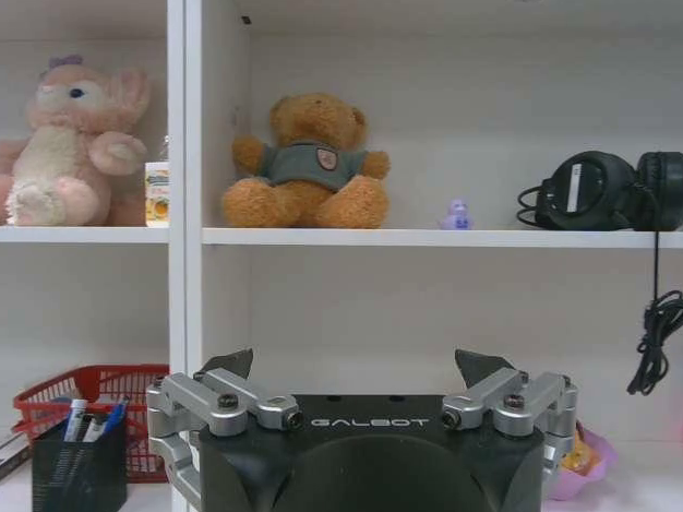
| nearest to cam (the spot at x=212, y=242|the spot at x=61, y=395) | spot at x=212, y=242 |
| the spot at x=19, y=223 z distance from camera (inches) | 19.9 |
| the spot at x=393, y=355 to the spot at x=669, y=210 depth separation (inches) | 9.1 |
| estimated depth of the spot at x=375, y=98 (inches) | 27.8 |
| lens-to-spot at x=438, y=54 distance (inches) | 27.6 |
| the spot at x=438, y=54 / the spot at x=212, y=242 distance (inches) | 19.3 |
